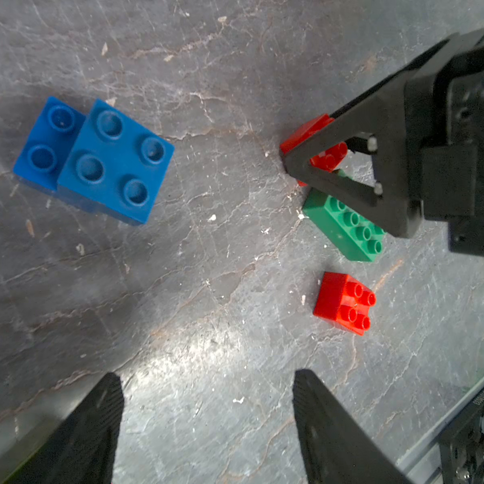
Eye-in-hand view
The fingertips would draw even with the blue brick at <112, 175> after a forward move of 3.2 cm.
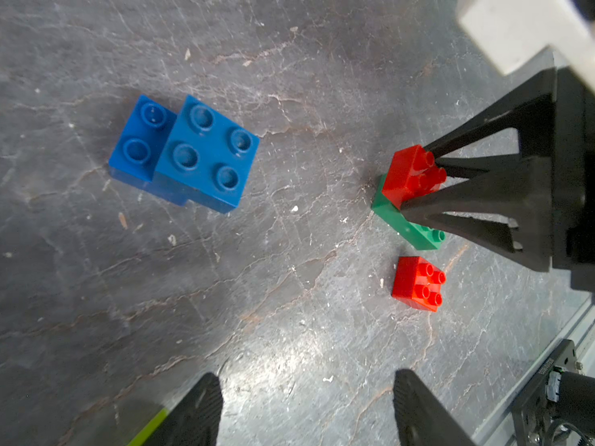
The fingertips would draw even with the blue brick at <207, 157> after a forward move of 4.5 cm.
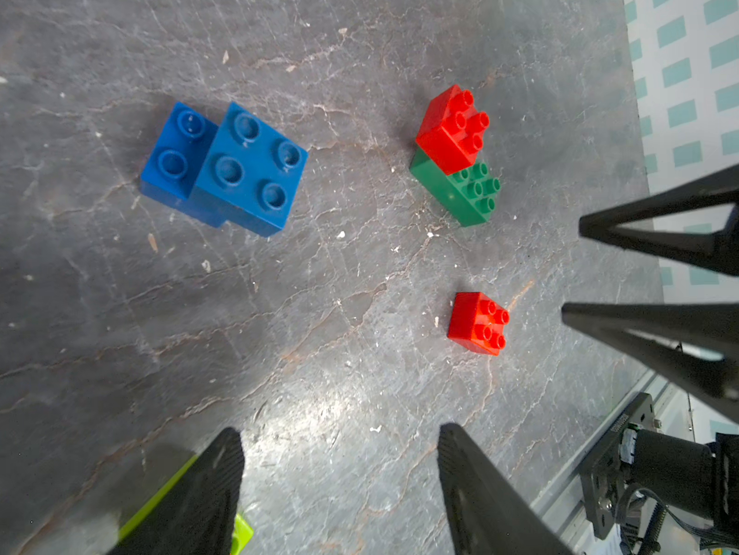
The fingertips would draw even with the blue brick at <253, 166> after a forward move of 5.0 cm.
